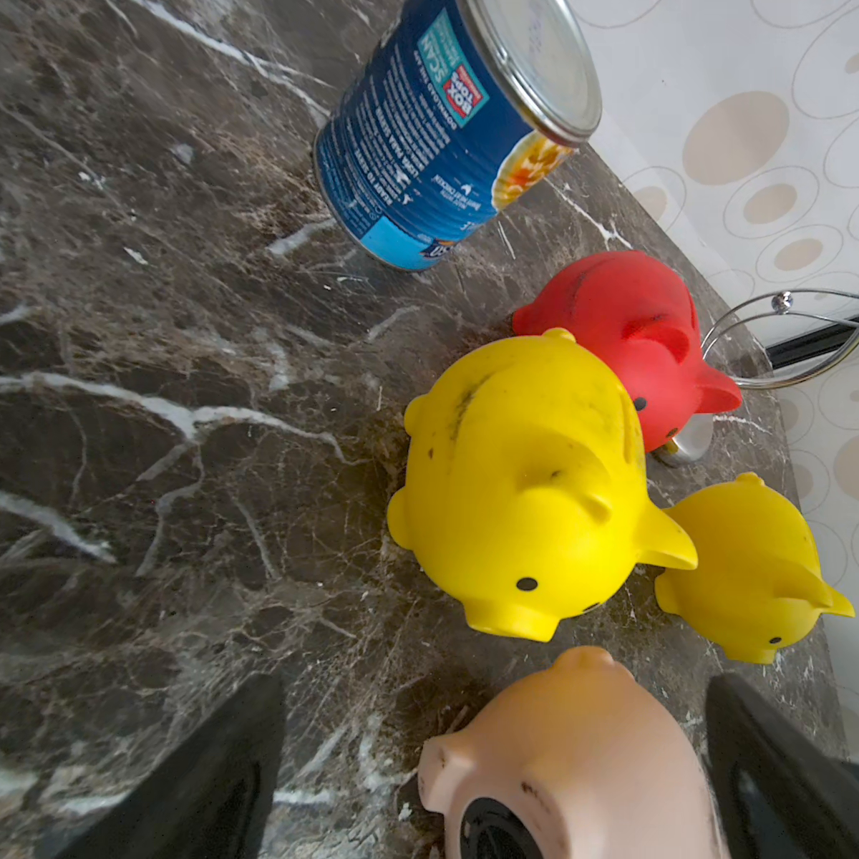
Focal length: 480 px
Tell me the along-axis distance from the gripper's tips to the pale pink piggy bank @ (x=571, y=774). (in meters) 0.029
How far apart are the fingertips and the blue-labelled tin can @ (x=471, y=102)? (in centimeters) 18.4
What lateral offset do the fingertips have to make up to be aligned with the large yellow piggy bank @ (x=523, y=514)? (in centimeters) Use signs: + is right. 1.1
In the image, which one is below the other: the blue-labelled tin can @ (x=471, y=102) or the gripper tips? the gripper tips
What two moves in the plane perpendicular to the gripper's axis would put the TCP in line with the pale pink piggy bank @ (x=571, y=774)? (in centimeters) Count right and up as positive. (2.6, -7.5)
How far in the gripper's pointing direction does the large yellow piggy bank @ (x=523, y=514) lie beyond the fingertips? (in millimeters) 68
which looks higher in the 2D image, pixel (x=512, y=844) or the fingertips the fingertips
